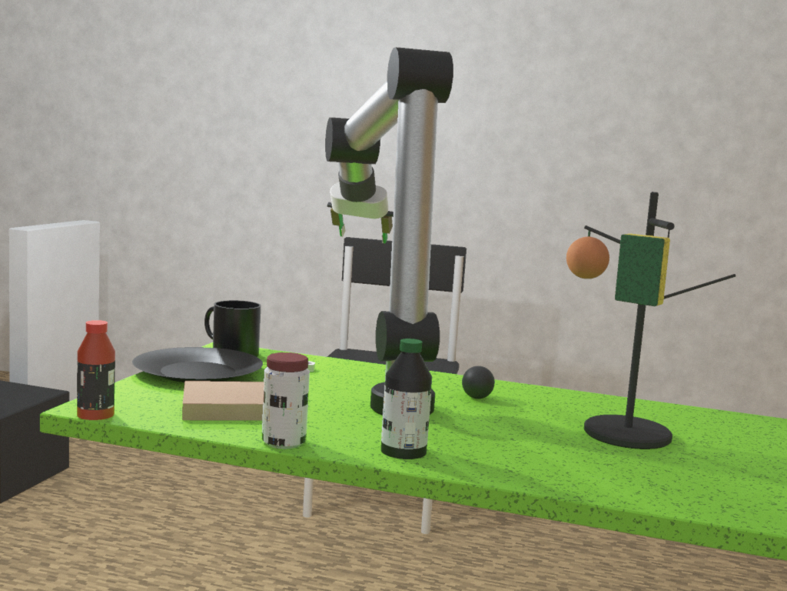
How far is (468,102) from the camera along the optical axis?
3722 mm

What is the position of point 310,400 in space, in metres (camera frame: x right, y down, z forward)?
(-0.136, 0.172, 1.500)

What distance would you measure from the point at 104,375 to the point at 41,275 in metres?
2.044

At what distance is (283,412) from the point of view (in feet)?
4.092

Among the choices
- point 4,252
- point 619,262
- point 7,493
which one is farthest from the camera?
point 4,252

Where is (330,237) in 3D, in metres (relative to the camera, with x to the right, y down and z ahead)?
(-0.268, -0.248, 3.913)

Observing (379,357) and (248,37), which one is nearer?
(379,357)

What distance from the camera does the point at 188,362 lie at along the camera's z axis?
5.502 ft

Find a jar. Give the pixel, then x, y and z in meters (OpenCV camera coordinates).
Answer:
(285, 400), at (-0.147, 0.143, 1.244)

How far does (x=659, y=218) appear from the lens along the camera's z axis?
3.655 meters

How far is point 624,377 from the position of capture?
12.394 feet

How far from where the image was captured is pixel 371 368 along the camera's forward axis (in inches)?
68.39

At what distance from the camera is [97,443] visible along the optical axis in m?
3.418

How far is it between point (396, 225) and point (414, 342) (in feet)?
0.822

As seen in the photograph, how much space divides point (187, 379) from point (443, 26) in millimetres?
2542

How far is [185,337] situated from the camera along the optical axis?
13.472ft

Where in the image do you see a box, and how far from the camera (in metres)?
[223,401], 1.374 metres

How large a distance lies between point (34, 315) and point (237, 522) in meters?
1.057

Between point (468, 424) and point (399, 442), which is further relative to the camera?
point (468, 424)
